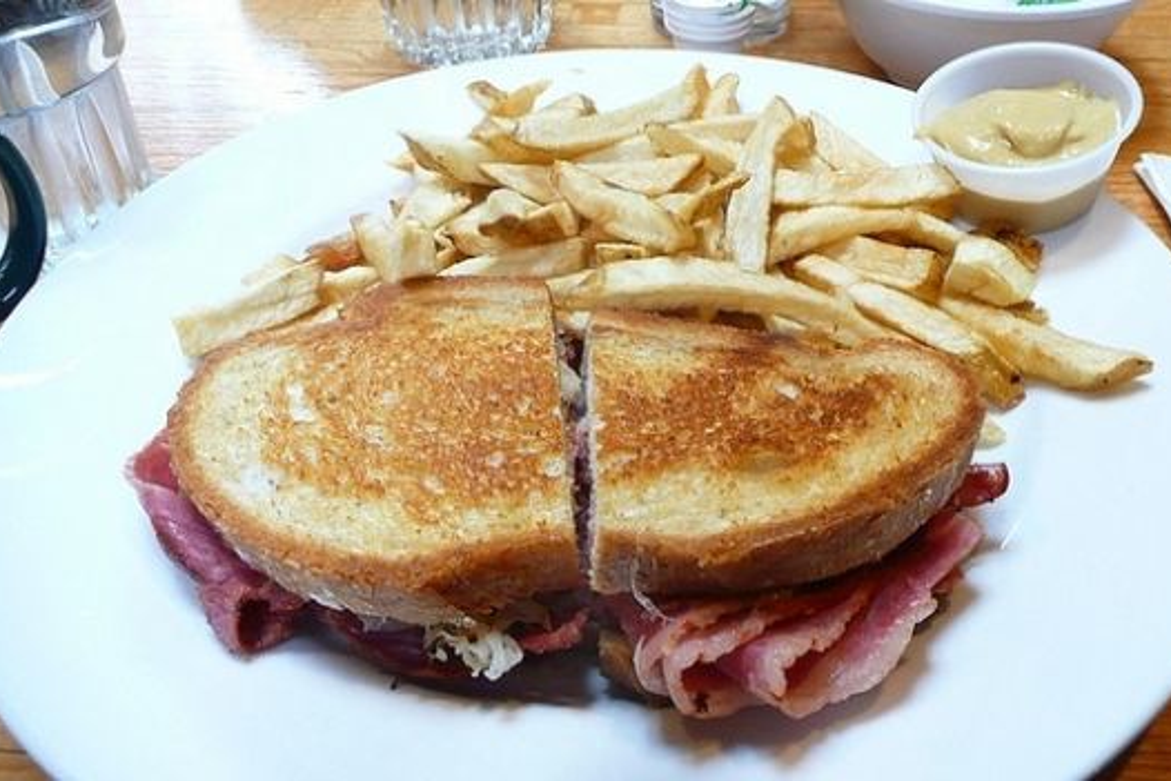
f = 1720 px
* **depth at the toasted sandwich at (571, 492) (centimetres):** 32.0
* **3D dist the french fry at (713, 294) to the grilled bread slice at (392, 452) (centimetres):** 7.7
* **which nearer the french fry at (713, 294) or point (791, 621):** point (791, 621)
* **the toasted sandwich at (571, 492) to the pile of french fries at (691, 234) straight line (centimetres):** 7.8
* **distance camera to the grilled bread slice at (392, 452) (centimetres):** 32.6
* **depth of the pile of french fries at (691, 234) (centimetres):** 37.3
